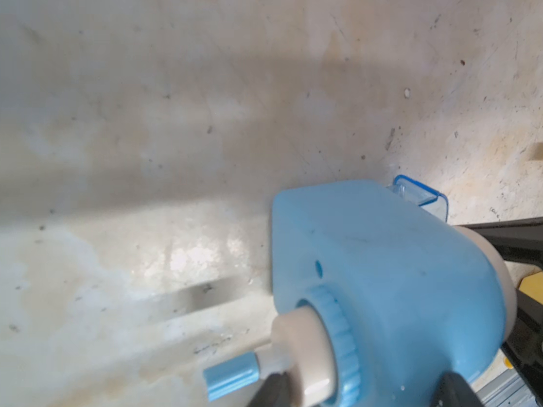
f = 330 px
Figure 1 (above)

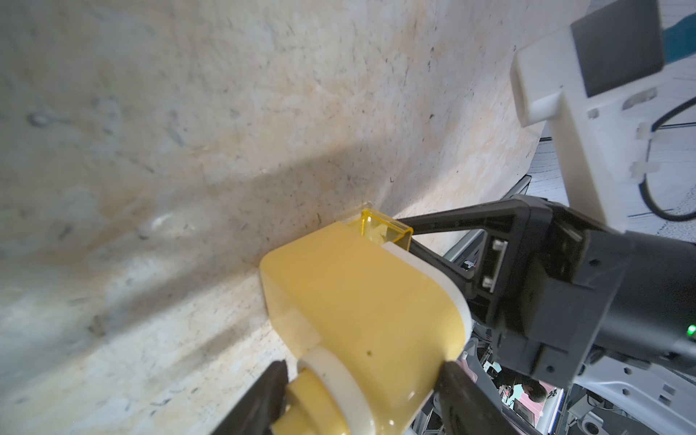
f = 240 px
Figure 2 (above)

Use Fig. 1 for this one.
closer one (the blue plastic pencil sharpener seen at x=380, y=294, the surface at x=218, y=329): the blue plastic pencil sharpener seen at x=380, y=294
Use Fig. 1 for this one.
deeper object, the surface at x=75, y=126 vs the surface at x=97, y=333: the surface at x=97, y=333
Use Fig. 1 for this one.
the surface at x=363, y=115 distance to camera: 13.7 cm
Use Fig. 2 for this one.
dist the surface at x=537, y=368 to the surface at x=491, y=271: 4.3 cm
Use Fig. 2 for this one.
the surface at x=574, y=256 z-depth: 9.4 cm
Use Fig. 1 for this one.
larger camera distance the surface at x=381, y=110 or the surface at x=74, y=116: the surface at x=381, y=110
